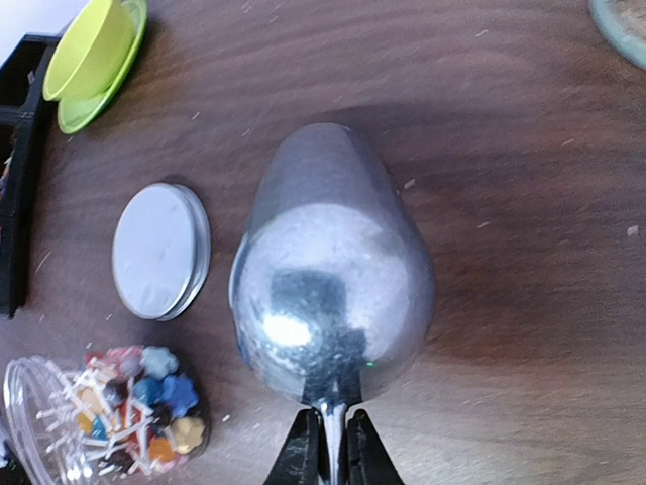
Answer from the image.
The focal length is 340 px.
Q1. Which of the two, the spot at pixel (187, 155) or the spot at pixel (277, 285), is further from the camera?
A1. the spot at pixel (187, 155)

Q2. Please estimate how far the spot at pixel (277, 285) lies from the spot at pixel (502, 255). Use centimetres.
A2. around 10.4 centimeters

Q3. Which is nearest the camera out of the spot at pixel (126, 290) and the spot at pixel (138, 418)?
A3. the spot at pixel (138, 418)

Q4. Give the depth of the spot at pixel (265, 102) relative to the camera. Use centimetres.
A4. around 18.6 centimeters

